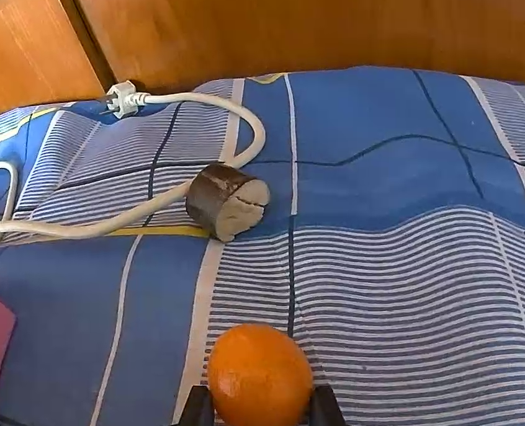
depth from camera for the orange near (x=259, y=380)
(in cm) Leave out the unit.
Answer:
10
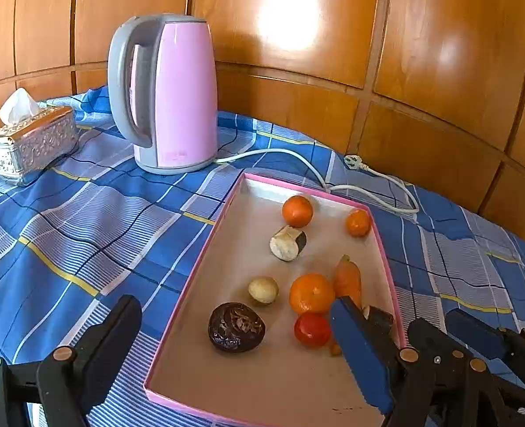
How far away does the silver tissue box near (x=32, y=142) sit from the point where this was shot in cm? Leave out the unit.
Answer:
32
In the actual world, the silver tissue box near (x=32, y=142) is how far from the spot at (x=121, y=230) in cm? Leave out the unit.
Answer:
27
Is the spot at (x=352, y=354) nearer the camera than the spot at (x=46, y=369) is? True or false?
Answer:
False.
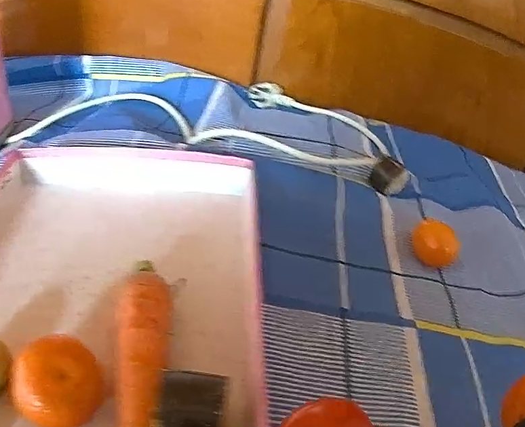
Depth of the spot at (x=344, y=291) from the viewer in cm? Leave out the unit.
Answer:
25
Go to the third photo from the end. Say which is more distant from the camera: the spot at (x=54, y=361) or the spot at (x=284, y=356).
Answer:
spot at (x=54, y=361)
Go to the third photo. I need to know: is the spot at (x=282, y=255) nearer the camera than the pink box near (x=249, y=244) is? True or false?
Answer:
False.
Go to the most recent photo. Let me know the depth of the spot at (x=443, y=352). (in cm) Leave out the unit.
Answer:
22
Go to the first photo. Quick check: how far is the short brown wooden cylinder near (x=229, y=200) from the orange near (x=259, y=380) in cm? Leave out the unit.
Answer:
8
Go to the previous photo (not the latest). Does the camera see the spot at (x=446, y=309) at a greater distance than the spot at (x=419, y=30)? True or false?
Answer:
False.
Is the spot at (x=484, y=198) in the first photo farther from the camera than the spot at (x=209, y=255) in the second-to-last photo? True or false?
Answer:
False.
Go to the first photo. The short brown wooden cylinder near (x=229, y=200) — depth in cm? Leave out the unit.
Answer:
16
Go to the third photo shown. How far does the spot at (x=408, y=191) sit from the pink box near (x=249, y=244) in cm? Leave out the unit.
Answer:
19
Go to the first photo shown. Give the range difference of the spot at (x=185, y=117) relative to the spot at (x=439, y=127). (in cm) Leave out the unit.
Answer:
5
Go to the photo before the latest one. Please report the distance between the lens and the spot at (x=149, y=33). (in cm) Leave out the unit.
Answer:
27
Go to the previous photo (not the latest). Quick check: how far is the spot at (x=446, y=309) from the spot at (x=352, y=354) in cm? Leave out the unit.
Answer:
28
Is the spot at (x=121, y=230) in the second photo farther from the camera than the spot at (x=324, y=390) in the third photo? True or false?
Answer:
True.
